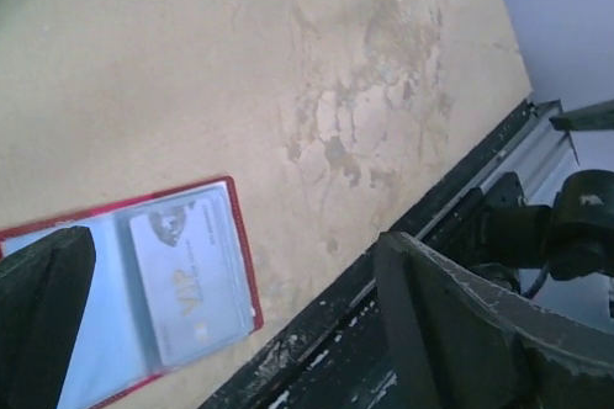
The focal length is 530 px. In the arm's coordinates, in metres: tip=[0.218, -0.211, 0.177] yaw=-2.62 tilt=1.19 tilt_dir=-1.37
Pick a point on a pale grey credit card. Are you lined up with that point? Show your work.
Pale grey credit card: pixel (185, 234)
Where the gripper would land, going straight down: (42, 258)
Error right in the image ≈ 0.077 m
Error up in the image ≈ 0.016 m
Image right, in the arm's axes = (cos(yaw), sin(yaw)) = (cos(-2.62), sin(-2.62)) = (-0.867, -0.498)
Image up, in the arm's axes = (-sin(yaw), cos(yaw)) = (0.498, -0.867)
Move = error right × image right + error up × image up = 0.077 × (-0.867, -0.498) + 0.016 × (0.498, -0.867) = (-0.059, -0.052) m
New position = tip + move = (0.218, -0.211) + (-0.059, -0.052) = (0.159, -0.263) m
Distance to move = √((-0.059)² + (-0.052)²) = 0.079 m
Lined up (within 0.02 m)? 0.079 ≥ 0.02, so no
